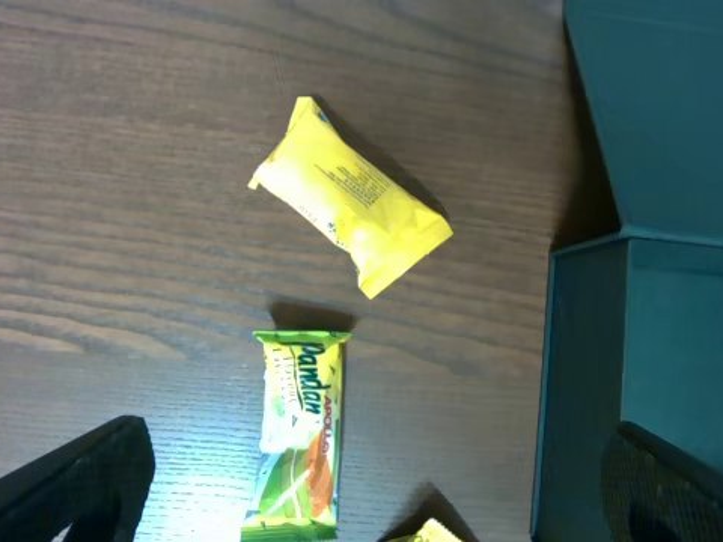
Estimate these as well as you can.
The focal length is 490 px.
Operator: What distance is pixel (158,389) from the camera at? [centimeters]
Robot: Looks like 29.3 cm.
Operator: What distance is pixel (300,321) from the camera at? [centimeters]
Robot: Looks like 30.1 cm.
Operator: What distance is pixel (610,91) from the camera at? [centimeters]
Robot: Looks like 28.4 cm.
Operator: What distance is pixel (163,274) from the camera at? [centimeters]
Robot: Looks like 29.8 cm.
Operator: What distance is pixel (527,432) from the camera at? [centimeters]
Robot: Looks like 30.4 cm.
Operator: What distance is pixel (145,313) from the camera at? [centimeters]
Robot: Looks like 29.6 cm.
